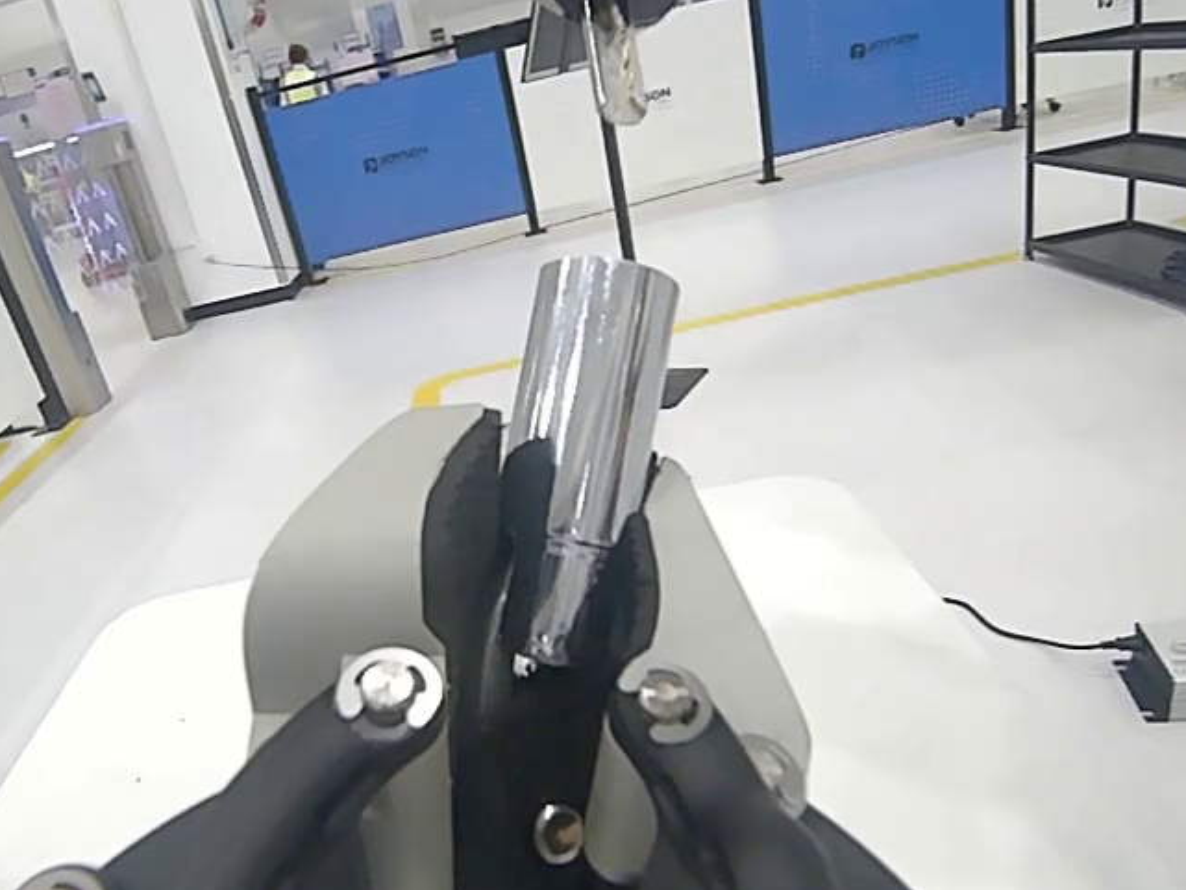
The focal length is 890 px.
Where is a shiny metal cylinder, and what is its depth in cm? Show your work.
Position in the image: (604, 319)
Endpoints: (545, 663), (610, 260)
Apparent size = √((610 − 545)² + (663 − 260)²) = 408 px
Real size ≈ 5.1 cm
Distance from the camera = focal length × real size ÷ apparent size = 890 × 5.1 ÷ 408 = 11.1 cm
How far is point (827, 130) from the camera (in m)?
4.987
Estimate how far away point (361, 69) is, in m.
5.043
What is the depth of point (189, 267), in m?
5.022
